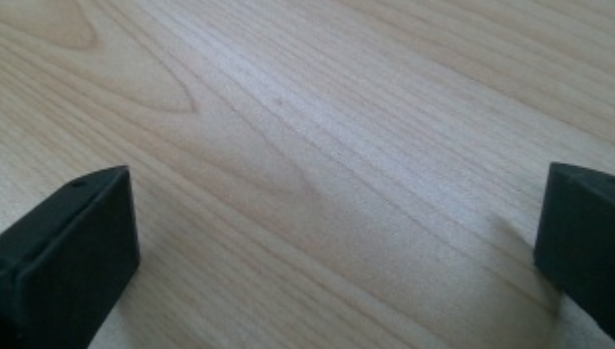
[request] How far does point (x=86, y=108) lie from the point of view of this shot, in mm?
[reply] 114 mm
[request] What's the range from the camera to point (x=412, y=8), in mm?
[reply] 130 mm
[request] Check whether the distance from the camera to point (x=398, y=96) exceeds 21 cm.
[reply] Nope
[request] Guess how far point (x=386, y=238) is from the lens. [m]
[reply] 0.101 m
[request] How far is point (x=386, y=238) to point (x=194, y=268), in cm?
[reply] 4.4 cm
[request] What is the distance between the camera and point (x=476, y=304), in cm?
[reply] 9.5 cm
